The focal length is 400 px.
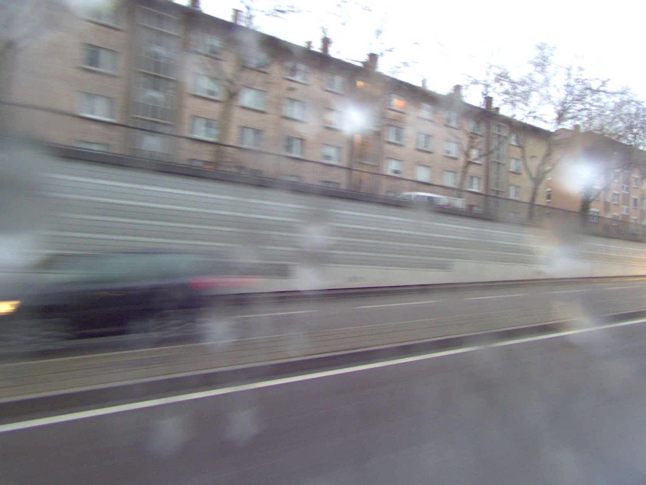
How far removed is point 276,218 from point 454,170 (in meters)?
28.6

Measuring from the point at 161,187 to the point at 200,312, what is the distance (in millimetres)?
7208

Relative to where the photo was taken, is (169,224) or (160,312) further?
(169,224)

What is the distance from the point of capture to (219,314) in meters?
6.81

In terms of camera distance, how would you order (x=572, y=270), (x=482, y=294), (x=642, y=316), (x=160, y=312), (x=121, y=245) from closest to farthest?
(x=160, y=312)
(x=642, y=316)
(x=121, y=245)
(x=482, y=294)
(x=572, y=270)

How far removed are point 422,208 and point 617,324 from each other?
35.3ft

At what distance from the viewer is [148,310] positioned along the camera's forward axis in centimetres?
626

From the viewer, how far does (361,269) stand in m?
16.2

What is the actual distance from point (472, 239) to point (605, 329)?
40.1 ft

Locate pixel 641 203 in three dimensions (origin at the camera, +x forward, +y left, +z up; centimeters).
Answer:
(5663, -4513, 533)

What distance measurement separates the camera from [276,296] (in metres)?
7.38

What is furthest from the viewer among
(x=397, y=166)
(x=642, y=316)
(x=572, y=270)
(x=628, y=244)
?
(x=397, y=166)

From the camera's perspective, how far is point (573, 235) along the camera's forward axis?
23.9 meters

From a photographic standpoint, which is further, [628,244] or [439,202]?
[628,244]

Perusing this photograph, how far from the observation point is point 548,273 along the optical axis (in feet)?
74.1

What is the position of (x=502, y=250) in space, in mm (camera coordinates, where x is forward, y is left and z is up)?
(20604, -9189, -380)

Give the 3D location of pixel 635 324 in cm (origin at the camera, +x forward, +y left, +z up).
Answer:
(793, -622, -157)

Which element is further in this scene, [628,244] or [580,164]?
[580,164]

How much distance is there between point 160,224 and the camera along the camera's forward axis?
41.2 ft

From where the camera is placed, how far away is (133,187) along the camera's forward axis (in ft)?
40.0

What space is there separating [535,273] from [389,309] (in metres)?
10.2

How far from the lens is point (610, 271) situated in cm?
2592

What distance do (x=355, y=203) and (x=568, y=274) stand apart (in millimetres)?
15683
